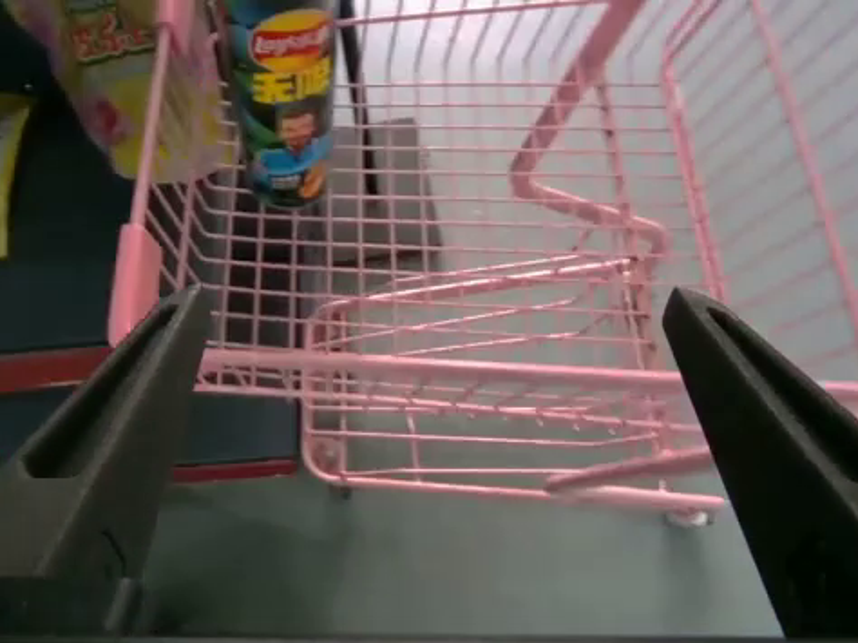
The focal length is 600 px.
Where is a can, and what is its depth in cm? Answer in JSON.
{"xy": [276, 29], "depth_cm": 30.1}
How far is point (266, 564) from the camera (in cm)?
94.2
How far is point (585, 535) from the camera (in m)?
0.951
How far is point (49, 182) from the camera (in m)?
0.585
